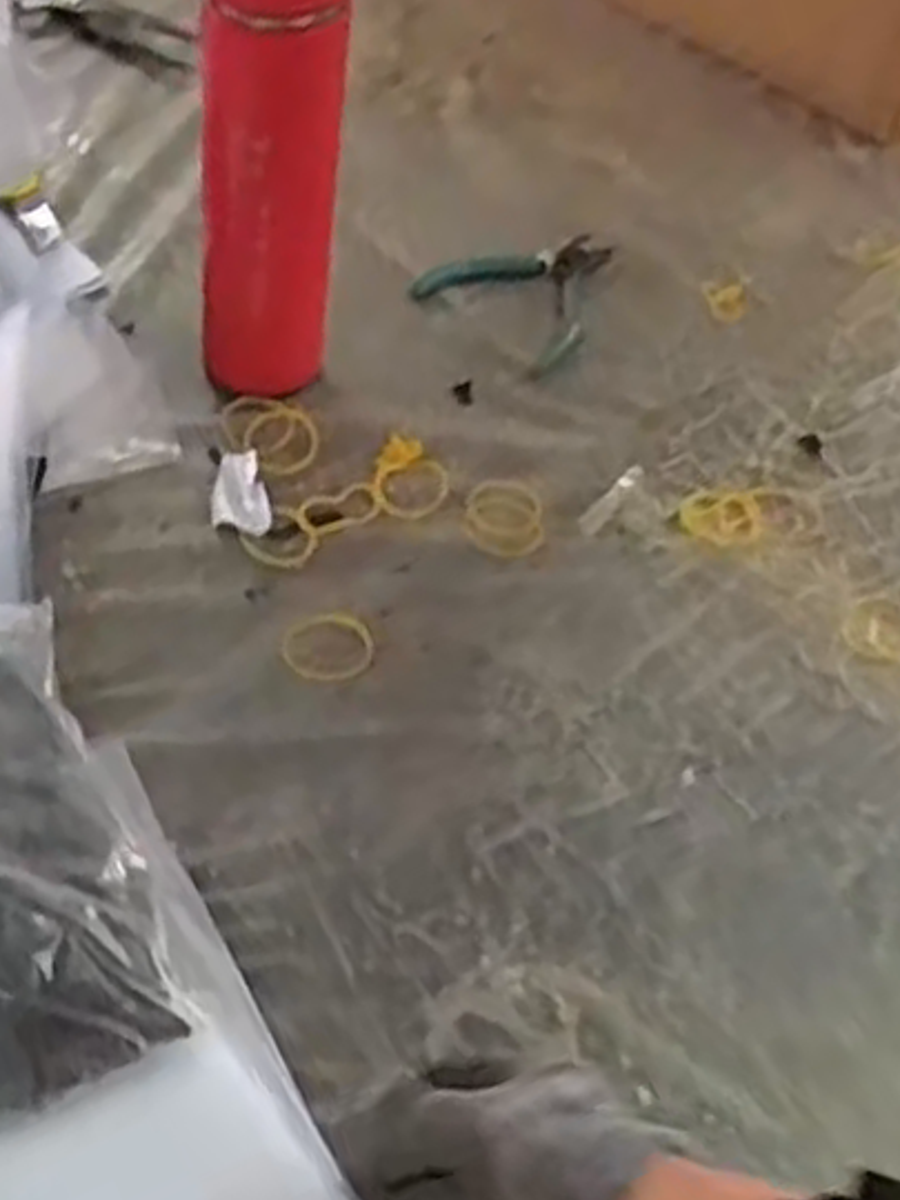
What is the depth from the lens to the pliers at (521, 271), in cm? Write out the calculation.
Opposite edges: (409, 298), (613, 246)
Real span parallel to the image plane ≈ 12.0 cm
Span in the image = √((613 - 409)² + (298 - 246)²) = 211 px
Focal length ≈ 1440 px
Depth = focal length · real span / span in the image = 1440 · 12.0 / 211 = 81.9 cm
